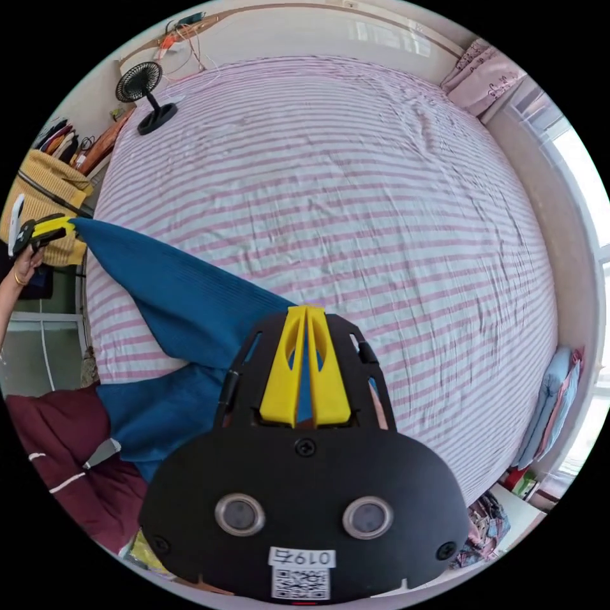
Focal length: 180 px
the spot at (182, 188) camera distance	261 mm.
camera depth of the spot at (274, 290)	264 mm.
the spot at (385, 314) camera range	269 mm.
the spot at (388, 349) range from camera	262 mm.
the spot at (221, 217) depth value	264 mm.
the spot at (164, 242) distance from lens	256 mm.
